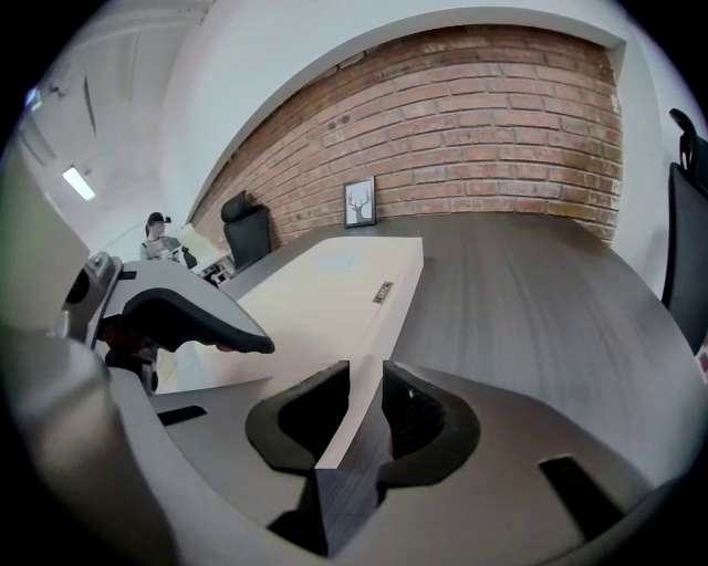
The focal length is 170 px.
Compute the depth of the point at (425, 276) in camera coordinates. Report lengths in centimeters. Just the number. 27.9
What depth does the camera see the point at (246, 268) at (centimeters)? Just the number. 73.4
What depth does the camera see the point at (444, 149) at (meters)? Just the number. 0.440
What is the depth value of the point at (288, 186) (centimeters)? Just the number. 81.3
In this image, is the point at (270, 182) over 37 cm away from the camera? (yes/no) yes
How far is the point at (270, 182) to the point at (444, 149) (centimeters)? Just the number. 94.2
